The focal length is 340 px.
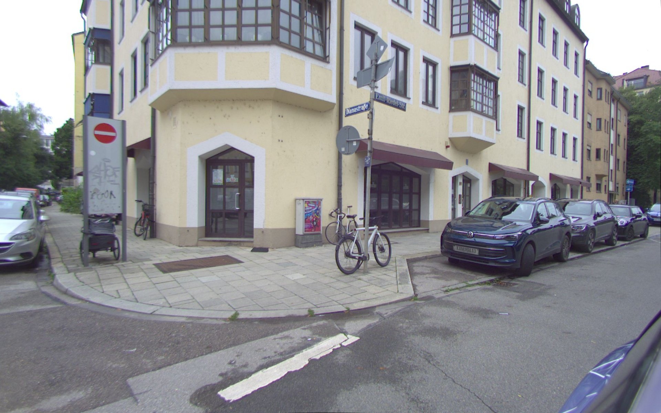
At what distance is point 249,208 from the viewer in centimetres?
959

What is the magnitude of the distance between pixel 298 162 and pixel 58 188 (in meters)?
5.41

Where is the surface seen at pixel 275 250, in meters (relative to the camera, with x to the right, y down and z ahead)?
(-1.30, 1.18, 8.76)

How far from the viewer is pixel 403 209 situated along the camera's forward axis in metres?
13.6

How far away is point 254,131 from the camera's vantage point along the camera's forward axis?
29.9ft

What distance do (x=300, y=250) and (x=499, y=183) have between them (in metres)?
14.8

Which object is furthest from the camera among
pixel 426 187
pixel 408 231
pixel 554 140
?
pixel 554 140

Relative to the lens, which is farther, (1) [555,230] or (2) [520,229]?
(1) [555,230]

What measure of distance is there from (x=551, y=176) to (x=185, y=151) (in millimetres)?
24241

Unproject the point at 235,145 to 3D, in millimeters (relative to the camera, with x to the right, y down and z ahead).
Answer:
(-2424, -1467, 9168)

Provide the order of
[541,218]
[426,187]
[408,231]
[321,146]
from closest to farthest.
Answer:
1. [541,218]
2. [321,146]
3. [408,231]
4. [426,187]

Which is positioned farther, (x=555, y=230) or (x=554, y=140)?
(x=554, y=140)

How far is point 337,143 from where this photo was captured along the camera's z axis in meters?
7.35

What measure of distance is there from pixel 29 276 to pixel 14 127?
2645 inches

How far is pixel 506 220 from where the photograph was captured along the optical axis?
768cm

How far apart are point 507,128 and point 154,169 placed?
17750mm

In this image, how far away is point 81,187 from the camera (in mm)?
6747

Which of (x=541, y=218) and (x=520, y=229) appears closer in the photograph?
(x=520, y=229)

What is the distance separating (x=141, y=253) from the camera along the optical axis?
813 centimetres

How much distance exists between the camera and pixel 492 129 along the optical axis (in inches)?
625

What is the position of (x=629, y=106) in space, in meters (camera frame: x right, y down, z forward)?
(37.28, -11.35, 41.95)

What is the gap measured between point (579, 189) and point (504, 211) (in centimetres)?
2547

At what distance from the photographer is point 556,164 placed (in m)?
24.5
